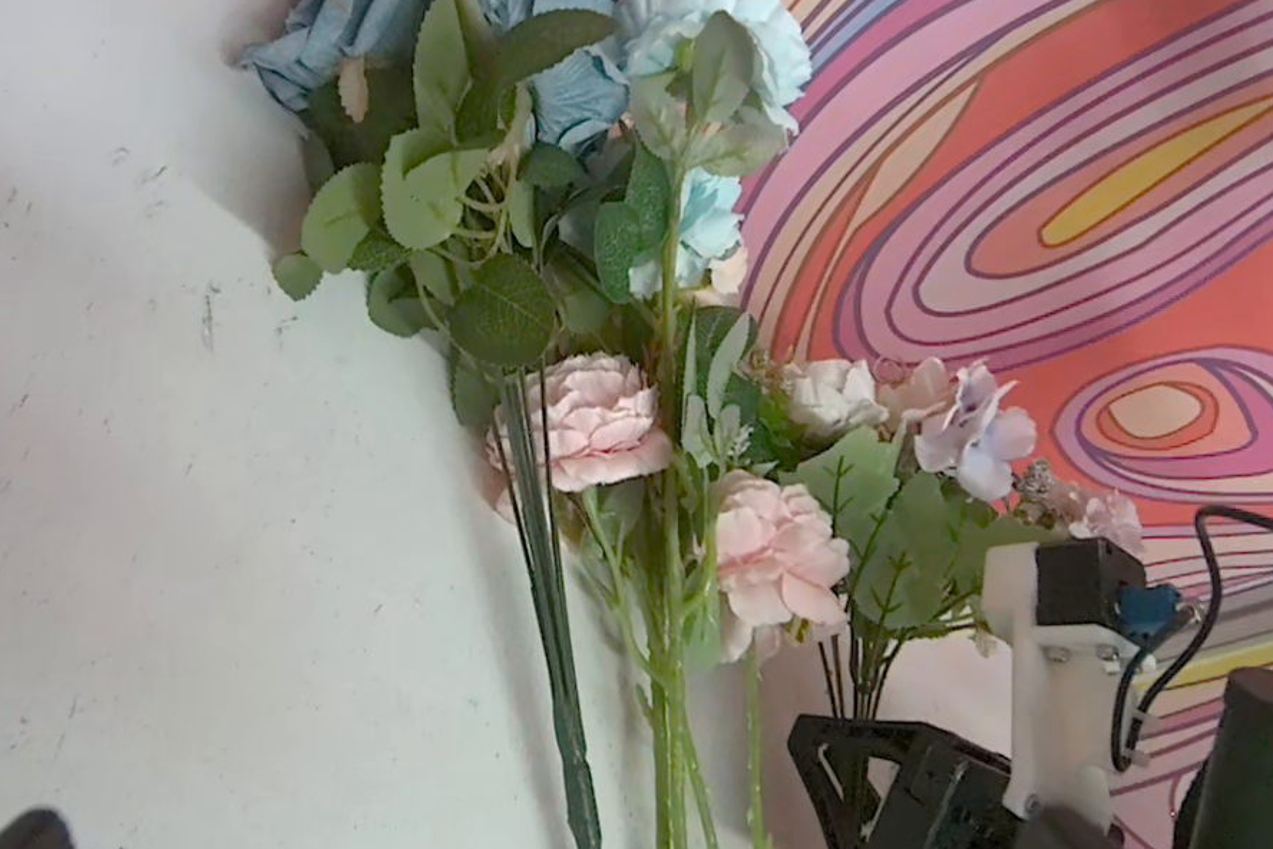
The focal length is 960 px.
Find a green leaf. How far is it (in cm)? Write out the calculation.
Position in the image: (350, 202)
Edges: (311, 259), (375, 169)
Apparent size = sqrt((375 - 311)^2 + (259 - 169)^2) = 110 px
True size: about 3.2 cm
Distance from the camera = focal length * true size / apparent size = 960 * 3.2 / 110 = 27.9 cm
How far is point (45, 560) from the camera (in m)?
0.217
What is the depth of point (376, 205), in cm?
29.0
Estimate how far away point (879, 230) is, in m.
0.579
